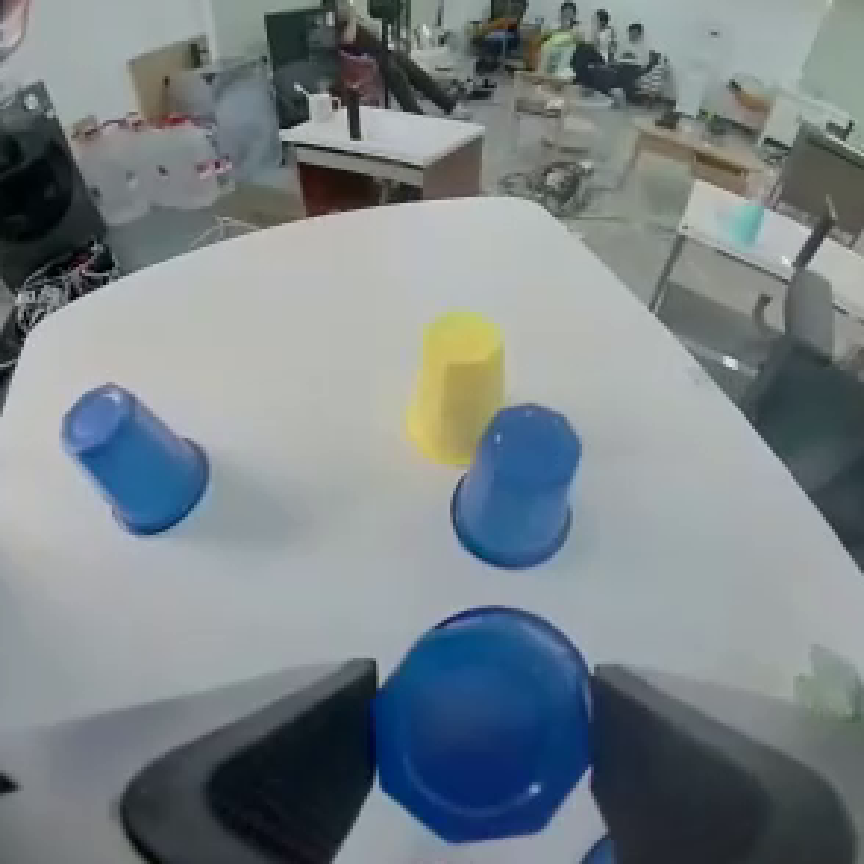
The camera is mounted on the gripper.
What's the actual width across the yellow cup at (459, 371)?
5.0 cm
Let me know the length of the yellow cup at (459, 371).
9.3 cm
